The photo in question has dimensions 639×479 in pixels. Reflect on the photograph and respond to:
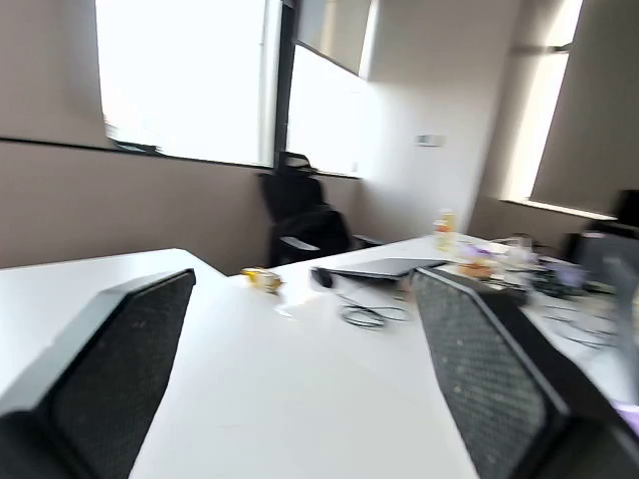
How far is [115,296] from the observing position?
0.224ft

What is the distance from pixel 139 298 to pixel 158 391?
0.027 metres

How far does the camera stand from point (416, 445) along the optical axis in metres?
0.384

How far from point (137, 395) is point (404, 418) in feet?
1.482

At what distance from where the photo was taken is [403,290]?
890 mm

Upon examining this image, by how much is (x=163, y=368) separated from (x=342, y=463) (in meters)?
0.354

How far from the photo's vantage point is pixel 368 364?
20.97 inches

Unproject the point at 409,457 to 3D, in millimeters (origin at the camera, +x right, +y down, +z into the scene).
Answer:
(112, 271, 366)

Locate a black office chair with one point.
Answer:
(305, 225)

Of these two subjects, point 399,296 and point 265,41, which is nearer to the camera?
point 399,296

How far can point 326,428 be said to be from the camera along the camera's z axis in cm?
38.6

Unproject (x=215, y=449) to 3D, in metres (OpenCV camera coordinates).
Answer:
(-0.118, 0.240, 0.331)

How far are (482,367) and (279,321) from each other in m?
0.577

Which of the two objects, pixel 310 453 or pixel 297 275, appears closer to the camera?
pixel 310 453

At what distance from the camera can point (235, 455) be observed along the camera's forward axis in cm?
32.9

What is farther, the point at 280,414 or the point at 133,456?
the point at 280,414

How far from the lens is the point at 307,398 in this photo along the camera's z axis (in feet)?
1.413

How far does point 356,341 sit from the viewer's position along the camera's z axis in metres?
0.594
